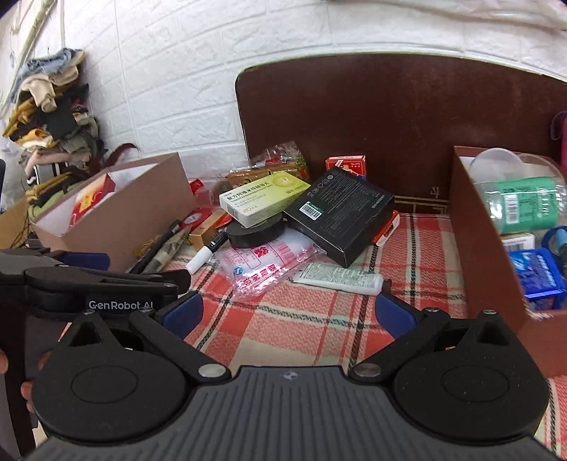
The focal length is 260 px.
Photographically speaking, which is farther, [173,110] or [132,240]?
[173,110]

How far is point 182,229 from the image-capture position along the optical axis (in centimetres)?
39.9

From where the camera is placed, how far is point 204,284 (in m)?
0.32

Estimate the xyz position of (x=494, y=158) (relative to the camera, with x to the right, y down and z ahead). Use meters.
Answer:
(0.233, -0.082, 0.230)

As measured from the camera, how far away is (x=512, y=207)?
18.4 cm

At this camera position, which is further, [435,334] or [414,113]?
[414,113]

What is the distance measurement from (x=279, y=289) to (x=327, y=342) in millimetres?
91

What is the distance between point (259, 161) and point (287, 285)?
0.24m

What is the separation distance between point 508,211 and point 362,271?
17.1 centimetres

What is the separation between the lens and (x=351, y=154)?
1.292 ft

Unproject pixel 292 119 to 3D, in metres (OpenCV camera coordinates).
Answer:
(0.003, -0.175, 0.398)

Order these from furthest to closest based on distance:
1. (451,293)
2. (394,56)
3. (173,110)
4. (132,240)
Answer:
(173,110) > (132,240) > (394,56) > (451,293)

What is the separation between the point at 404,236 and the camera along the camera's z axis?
1.104 ft

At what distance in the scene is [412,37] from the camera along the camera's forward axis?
10.98 inches

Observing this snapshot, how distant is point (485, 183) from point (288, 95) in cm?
30.9

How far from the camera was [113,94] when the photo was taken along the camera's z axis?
50.8 centimetres

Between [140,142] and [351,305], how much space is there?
61.1 centimetres

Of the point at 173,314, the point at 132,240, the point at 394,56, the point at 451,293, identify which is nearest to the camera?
the point at 173,314

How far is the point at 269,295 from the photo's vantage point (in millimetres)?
290

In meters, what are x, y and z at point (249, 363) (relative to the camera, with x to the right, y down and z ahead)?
(-0.038, 0.123, 0.220)

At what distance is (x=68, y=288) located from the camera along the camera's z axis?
3.54 inches

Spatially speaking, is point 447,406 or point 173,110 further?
point 173,110

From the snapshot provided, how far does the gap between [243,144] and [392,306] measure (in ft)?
1.44
